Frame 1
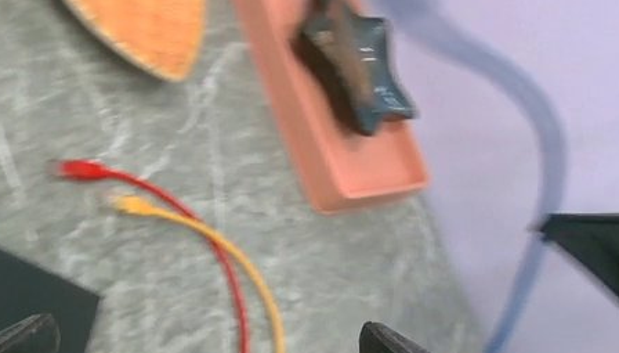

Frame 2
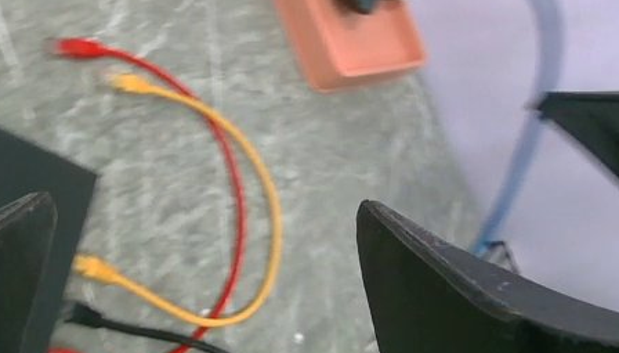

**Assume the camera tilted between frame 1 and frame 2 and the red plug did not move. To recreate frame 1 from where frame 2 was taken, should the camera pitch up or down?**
Up.

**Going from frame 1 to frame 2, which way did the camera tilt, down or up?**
Down.

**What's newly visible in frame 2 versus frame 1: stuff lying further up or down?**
Down.

